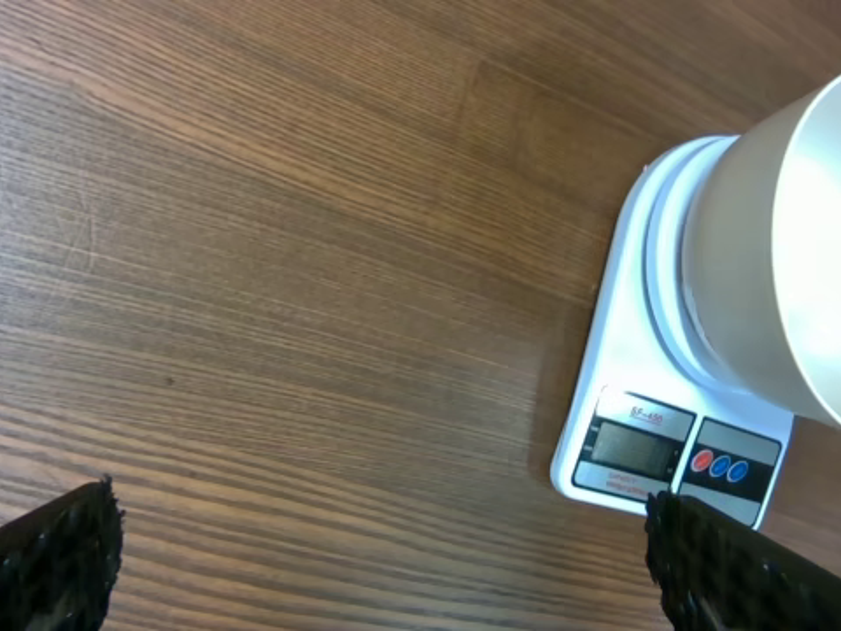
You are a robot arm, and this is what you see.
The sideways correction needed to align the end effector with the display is 12.2 centimetres to the right.
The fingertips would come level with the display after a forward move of 16.7 centimetres.
